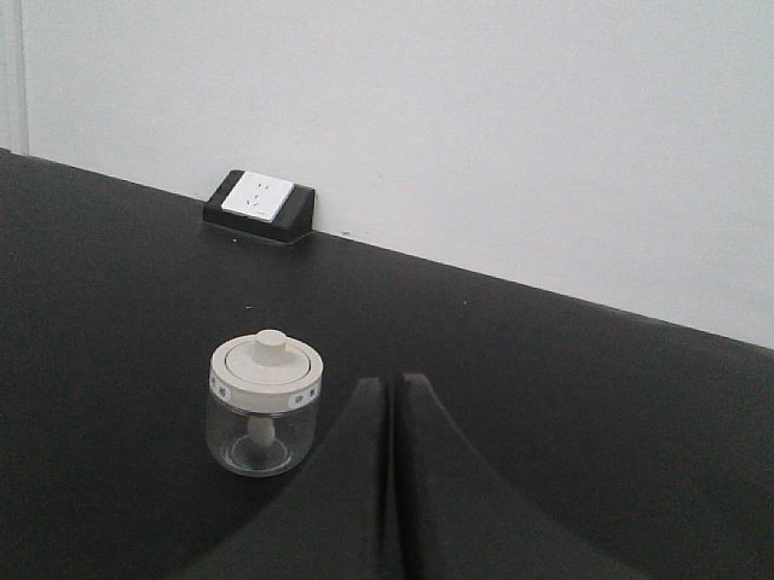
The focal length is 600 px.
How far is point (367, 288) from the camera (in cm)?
79.2
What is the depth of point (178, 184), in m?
1.03
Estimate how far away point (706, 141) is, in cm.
76.5
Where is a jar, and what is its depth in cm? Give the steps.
Location: (264, 405)
Opposite edges: (257, 477), (269, 330)
Span in the image = sqrt((269 - 257)^2 + (477 - 330)^2) = 147 px
Actual span ≈ 10.6 cm
Distance from the camera = focal length * actual span / span in the image = 600 * 10.6 / 147 = 43.3 cm
